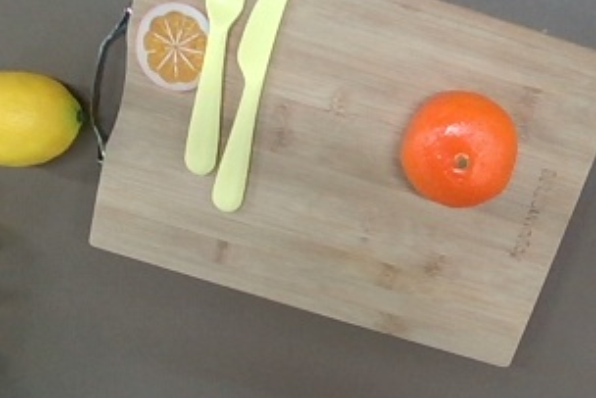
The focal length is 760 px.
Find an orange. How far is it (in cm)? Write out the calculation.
Pixel: (459, 146)
Edges: (404, 130), (514, 167)
Size in the image = √((514 − 404)² + (167 − 130)²) = 116 px
True size ≈ 7.2 cm
Distance = focal length × true size / size in the image = 760 × 7.2 / 116 = 47.2 cm
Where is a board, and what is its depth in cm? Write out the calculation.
Pixel: (346, 249)
Edges: (123, 80), (570, 215)
Size in the image = √((570 − 123)² + (215 − 80)²) = 467 px
True size ≈ 32.4 cm
Distance = focal length × true size / size in the image = 760 × 32.4 / 467 = 52.7 cm
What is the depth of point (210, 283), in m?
0.576
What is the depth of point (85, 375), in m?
0.606
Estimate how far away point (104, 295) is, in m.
0.583
